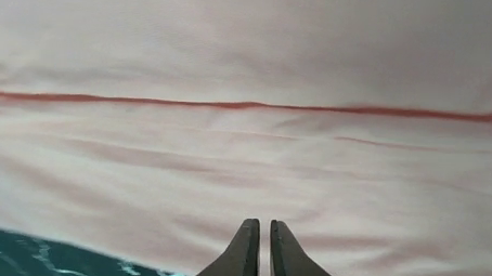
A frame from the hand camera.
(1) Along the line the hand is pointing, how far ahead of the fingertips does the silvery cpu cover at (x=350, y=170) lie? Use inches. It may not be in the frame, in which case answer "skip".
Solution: skip
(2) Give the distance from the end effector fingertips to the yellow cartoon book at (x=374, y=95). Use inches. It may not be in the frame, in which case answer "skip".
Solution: skip
(3) is there a pink cloth here
Write 1 for yes and 0 for no.
Solution: 1
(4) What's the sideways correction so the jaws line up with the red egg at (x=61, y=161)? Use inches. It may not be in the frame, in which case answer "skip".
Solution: skip
